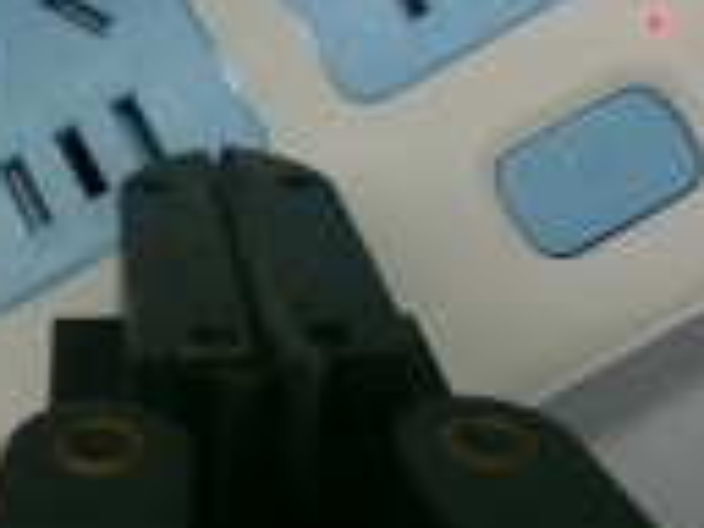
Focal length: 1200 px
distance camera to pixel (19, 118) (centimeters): 11.5
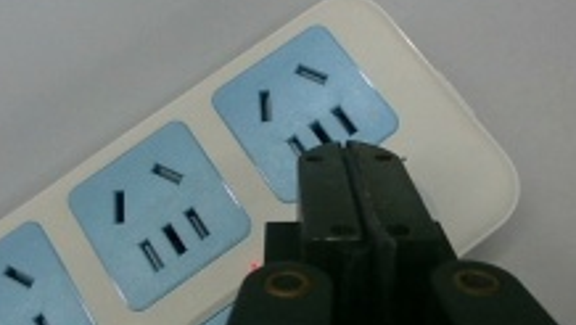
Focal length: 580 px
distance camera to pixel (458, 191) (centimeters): 13.1
